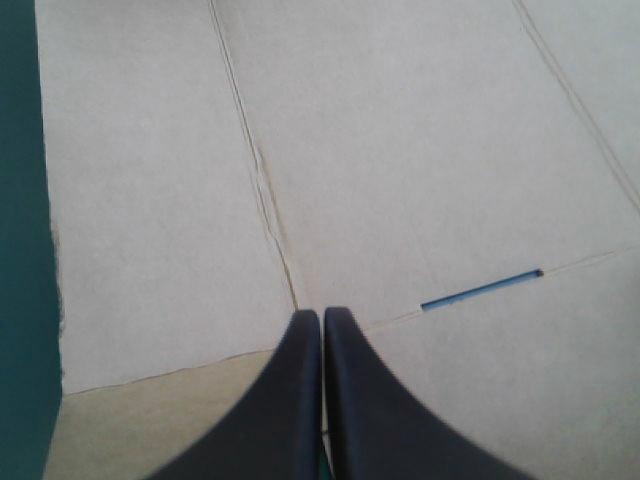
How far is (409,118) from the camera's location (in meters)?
0.277

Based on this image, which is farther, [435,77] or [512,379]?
[435,77]

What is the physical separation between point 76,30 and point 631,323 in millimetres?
351

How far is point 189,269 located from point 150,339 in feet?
0.124

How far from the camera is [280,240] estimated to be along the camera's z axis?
25.4 centimetres

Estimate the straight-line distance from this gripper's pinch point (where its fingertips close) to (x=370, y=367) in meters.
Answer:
0.033

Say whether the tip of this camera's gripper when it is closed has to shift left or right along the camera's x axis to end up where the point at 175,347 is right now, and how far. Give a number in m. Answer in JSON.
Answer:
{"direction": "left", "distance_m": 0.068}

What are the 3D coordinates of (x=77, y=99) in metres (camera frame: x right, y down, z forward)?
(-0.141, -0.069, 0.295)

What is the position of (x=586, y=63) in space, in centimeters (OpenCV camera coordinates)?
(15.4, -8.7, 28.5)

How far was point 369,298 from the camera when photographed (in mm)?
240

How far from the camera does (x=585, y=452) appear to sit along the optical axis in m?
0.210

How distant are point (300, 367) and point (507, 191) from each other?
0.659ft

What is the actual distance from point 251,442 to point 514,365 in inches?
7.48

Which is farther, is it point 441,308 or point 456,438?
point 441,308

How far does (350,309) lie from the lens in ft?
0.782

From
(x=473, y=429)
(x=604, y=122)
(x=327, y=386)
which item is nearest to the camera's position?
(x=327, y=386)

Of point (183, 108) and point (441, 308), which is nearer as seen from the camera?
point (441, 308)

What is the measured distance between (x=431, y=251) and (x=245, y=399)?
0.182m

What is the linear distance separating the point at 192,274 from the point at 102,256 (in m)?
0.049

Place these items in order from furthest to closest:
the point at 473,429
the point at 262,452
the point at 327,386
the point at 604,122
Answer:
the point at 604,122 → the point at 473,429 → the point at 327,386 → the point at 262,452

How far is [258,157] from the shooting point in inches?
10.76

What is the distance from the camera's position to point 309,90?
0.289 m

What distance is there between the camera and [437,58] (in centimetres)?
29.2

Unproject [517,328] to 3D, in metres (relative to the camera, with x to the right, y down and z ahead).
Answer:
(0.093, 0.052, 0.231)

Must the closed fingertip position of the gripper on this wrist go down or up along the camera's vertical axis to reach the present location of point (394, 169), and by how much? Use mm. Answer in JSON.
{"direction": "up", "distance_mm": 56}

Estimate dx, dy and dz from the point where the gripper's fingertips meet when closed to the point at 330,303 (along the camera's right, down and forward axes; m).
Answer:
(0.005, 0.011, 0.120)

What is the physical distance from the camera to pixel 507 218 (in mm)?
252
